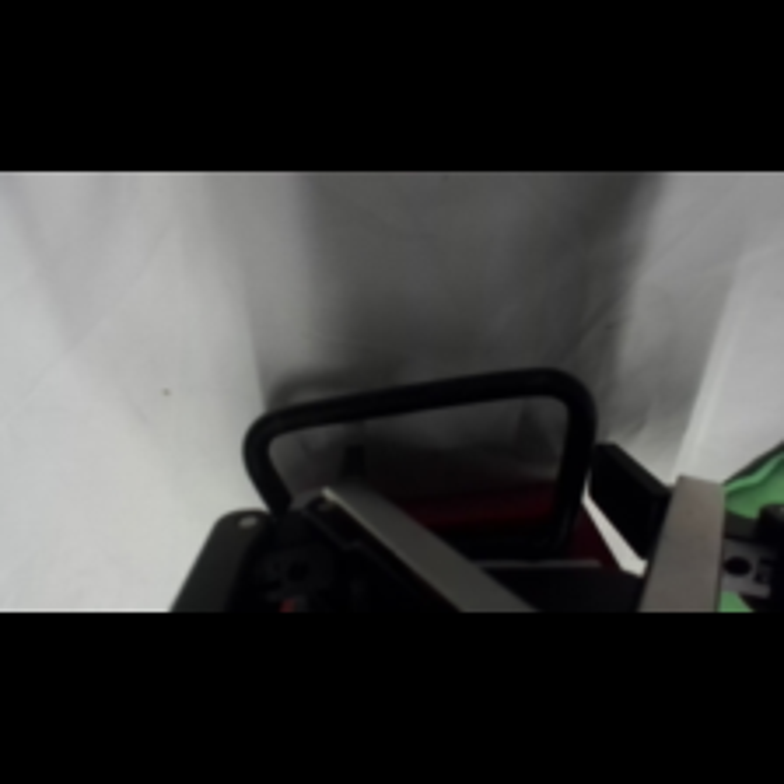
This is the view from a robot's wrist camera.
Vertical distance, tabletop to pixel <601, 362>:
0.000 meters
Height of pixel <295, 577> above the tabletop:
0.070 meters
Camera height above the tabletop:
0.139 meters
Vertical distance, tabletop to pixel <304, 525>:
0.061 meters
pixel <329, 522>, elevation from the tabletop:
0.062 meters
